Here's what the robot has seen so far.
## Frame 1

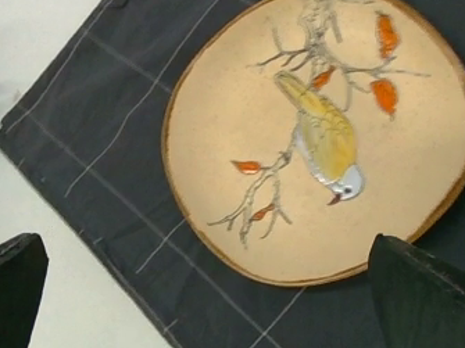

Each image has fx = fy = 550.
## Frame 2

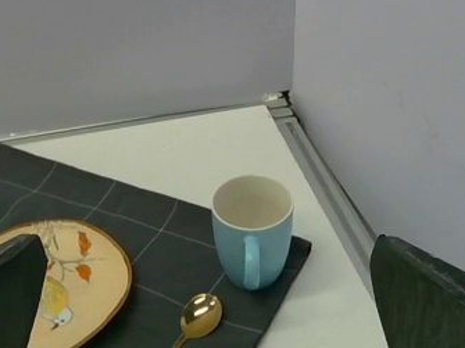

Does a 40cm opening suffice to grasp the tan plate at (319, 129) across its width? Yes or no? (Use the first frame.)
yes
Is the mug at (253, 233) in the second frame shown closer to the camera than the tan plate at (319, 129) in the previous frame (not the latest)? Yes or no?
no
